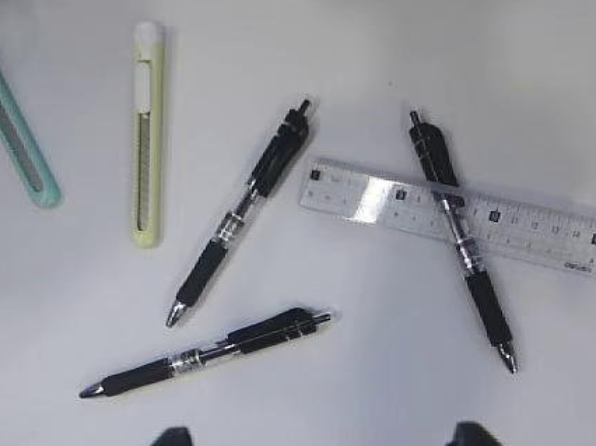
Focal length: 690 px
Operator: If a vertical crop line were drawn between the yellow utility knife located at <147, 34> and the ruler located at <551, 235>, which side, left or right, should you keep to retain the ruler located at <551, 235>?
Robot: Right.
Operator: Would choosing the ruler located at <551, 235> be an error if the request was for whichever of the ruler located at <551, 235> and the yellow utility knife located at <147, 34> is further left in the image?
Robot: Yes.
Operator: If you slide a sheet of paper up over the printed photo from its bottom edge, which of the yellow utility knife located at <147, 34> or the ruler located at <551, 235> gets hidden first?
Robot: The ruler.
